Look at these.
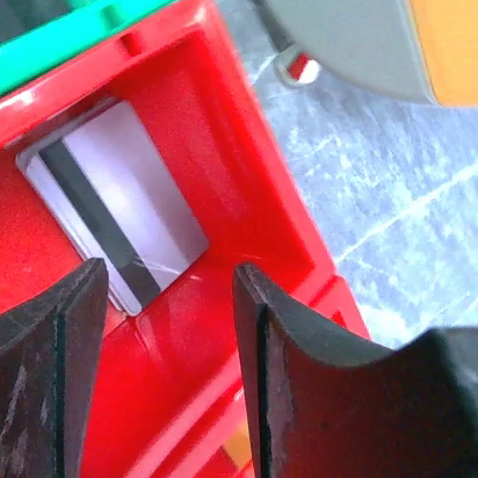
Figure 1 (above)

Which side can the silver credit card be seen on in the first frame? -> Left.
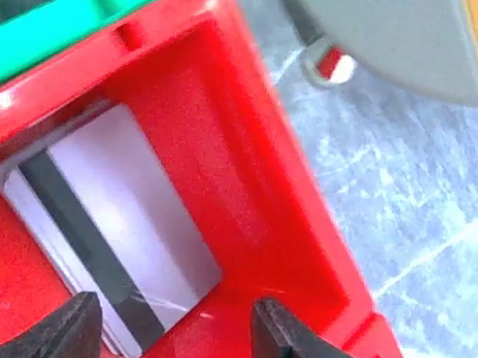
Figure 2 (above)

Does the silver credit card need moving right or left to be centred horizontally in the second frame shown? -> Right.
